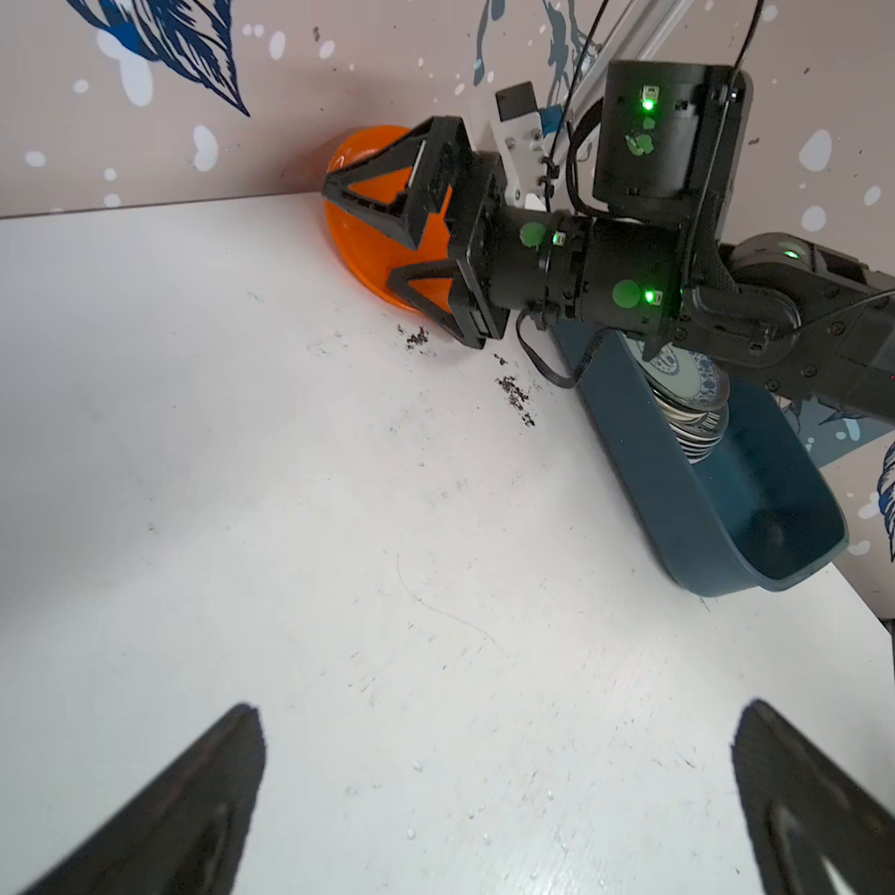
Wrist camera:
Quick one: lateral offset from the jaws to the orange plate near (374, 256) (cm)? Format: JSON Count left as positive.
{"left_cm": 8.9}
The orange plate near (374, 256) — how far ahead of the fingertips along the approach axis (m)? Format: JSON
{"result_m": 0.340}
